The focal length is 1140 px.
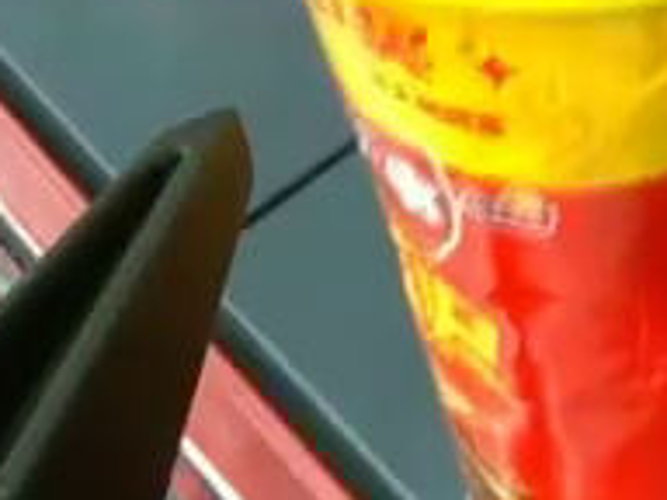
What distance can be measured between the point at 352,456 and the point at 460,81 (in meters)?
0.211

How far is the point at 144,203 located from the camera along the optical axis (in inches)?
4.41

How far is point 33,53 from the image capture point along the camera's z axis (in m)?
0.415

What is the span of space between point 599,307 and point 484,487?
95mm

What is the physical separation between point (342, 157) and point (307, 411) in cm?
8.4

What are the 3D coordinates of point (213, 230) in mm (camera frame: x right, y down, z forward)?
(-11, -2, 118)

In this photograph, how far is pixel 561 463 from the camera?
0.624 feet

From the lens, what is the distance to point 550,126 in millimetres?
113

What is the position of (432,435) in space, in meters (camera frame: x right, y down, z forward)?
(0.027, 0.049, 0.304)

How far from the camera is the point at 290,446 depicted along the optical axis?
316 millimetres

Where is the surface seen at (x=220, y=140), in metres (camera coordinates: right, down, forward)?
(-0.011, -0.011, 0.120)

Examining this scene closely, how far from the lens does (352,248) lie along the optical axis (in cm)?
34.3

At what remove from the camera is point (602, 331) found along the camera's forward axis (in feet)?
0.489

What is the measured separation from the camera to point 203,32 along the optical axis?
40.5 cm

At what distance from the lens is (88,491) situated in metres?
0.093

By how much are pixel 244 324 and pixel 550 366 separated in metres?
0.185
